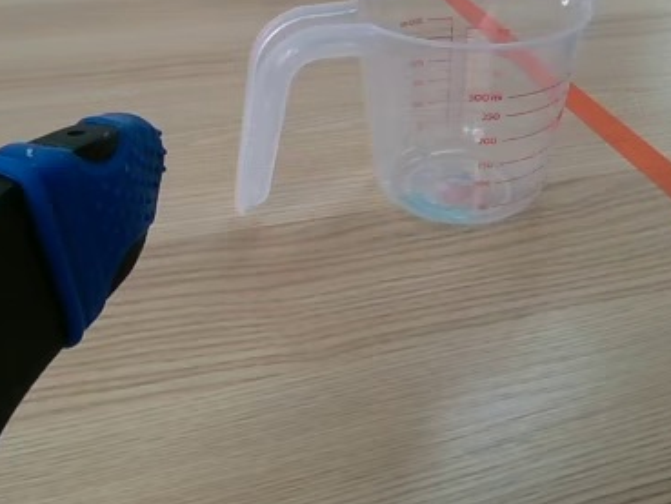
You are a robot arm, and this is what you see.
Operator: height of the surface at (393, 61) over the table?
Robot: Around 7.8 centimetres.
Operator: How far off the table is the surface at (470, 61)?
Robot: Around 8.2 centimetres.
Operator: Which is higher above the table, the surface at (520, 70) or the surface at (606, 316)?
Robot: The surface at (520, 70).
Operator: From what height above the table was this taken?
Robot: Around 17.6 centimetres.
